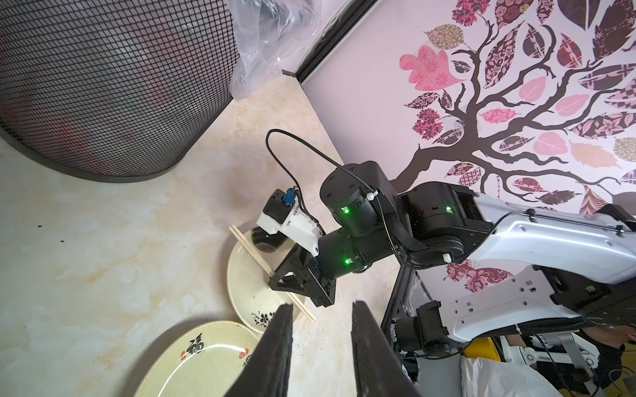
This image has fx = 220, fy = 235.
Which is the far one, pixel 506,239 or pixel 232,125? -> pixel 232,125
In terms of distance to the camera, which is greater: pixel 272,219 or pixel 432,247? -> pixel 272,219
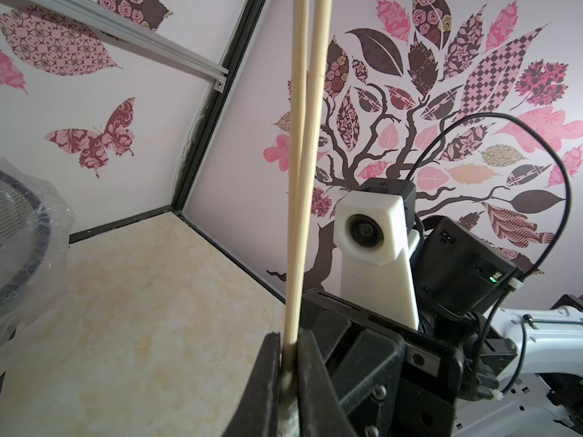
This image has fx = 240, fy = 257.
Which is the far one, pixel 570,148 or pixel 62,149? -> pixel 570,148
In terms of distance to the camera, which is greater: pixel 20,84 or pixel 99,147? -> pixel 99,147
